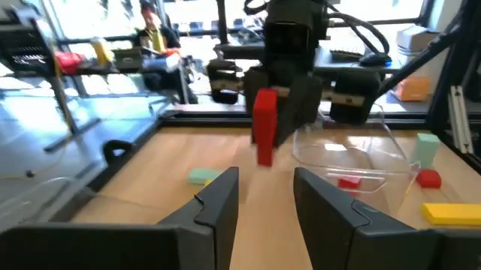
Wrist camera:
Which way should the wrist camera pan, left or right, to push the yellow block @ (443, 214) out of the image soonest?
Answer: Left.
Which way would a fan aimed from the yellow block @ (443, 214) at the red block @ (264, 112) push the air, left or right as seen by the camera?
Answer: Left.
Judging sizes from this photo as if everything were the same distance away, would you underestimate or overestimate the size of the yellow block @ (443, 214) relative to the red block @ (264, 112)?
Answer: Underestimate.
